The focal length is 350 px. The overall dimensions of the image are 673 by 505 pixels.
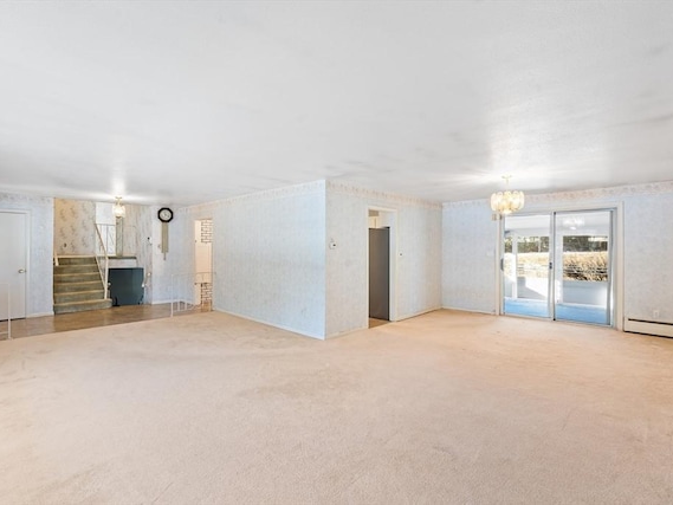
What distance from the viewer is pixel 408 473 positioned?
217 centimetres

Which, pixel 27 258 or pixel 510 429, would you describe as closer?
pixel 510 429

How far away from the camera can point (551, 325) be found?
20.7ft

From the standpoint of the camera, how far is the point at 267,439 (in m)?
2.53

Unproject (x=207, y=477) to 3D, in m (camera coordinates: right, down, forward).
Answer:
(-0.79, 1.37, 2.11)

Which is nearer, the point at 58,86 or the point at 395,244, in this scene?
the point at 58,86

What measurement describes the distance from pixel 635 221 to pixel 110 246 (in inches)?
499

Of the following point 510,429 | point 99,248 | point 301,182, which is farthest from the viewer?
point 99,248

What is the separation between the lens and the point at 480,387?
11.6 feet

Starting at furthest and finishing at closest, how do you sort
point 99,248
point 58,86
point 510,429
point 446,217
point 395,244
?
point 99,248 → point 446,217 → point 395,244 → point 510,429 → point 58,86

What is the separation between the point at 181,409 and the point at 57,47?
269cm

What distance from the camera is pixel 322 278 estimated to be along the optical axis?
529 cm

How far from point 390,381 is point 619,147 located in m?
3.37

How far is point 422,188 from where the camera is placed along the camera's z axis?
6.05m

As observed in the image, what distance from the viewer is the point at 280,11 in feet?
4.96

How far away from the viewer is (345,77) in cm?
213

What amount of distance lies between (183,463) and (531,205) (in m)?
7.07

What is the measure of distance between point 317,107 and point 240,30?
0.98m

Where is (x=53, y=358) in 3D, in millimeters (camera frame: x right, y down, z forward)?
(-3498, 1316, 4230)

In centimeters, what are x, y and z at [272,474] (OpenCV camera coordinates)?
(-40, 137, 214)

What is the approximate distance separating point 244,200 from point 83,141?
3541 millimetres

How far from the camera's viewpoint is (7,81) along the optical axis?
2.12 m

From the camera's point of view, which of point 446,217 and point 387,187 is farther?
point 446,217
